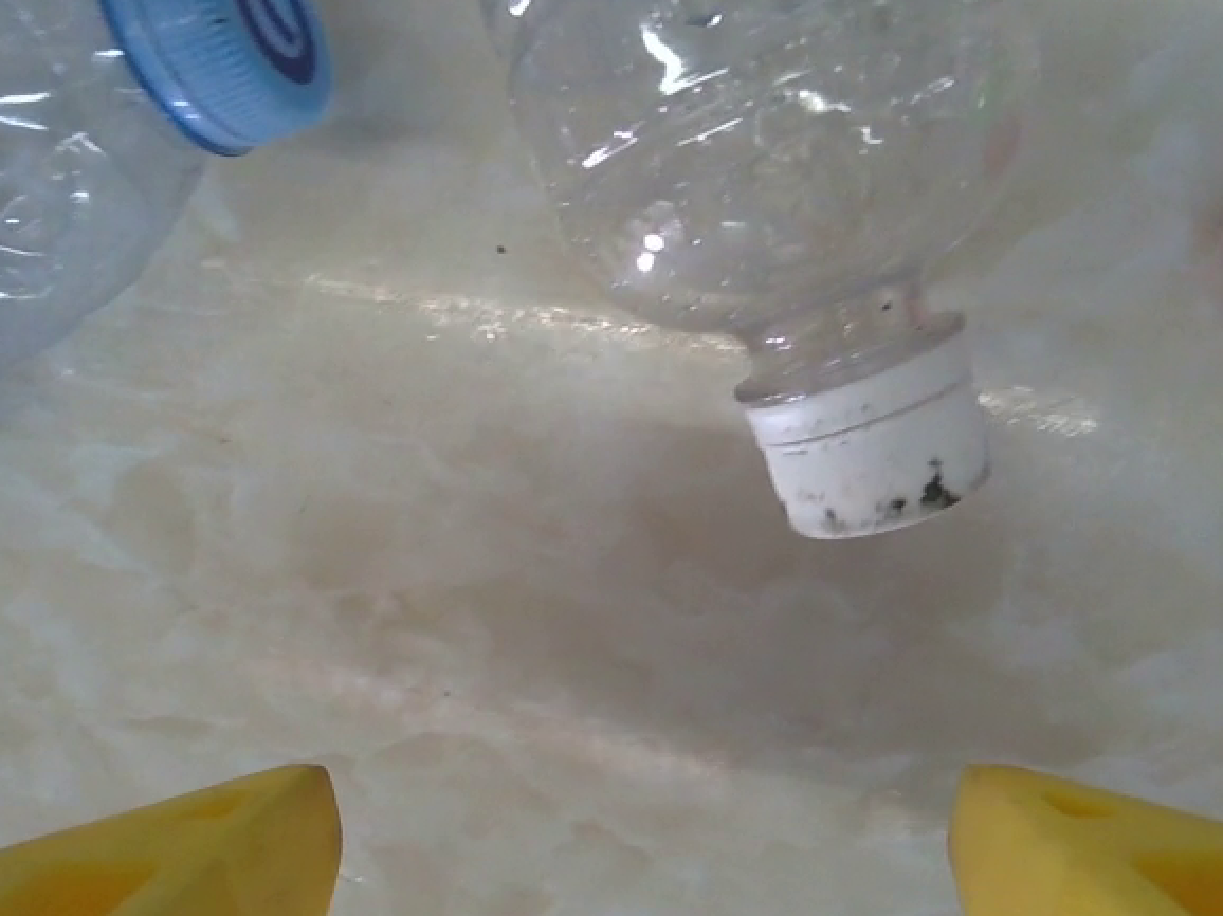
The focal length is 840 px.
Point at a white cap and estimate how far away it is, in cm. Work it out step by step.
Position in the image: (862, 451)
Edge pixels: (775, 490), (979, 400)
Span in pixels = sqrt((979 - 775)^2 + (490 - 400)^2) = 223 px
Real span: about 2.9 cm
Distance from the camera = focal length * real span / span in pixels = 840 * 2.9 / 223 = 10.9 cm
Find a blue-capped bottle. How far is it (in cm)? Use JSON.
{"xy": [214, 51], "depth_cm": 11.2}
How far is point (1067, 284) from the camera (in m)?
0.137
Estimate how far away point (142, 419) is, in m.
0.175
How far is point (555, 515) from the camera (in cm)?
16.3
